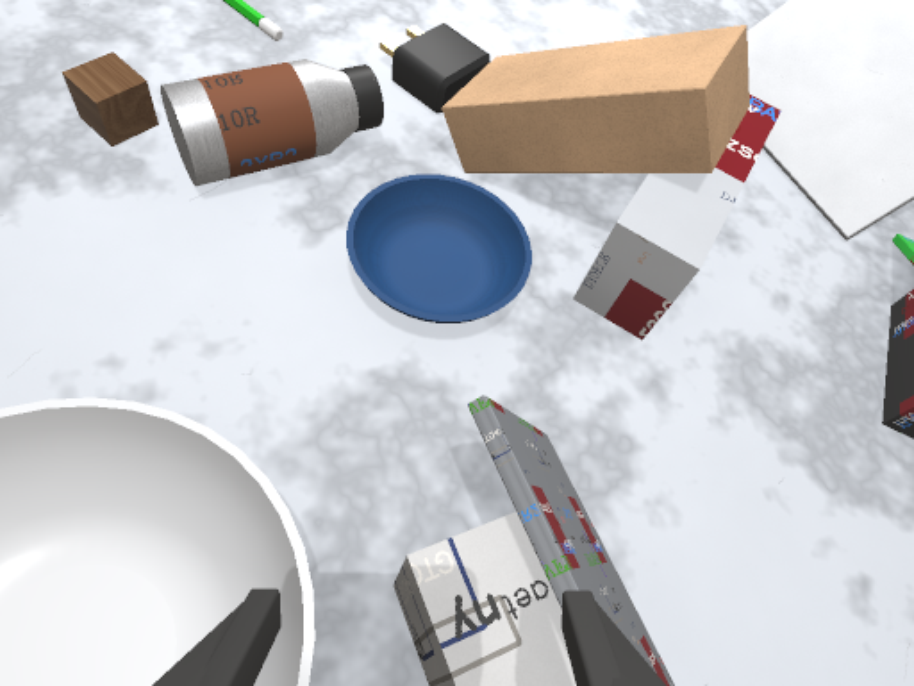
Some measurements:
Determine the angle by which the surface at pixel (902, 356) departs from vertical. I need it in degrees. 0 deg
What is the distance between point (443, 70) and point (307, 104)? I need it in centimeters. 8.9 cm
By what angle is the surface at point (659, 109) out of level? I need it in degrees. 90 deg
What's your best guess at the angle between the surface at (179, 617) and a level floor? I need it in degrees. 2 deg
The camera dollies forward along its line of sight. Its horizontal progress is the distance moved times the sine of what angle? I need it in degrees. 32 deg
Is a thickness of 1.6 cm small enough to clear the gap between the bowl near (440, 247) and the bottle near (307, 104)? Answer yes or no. Yes
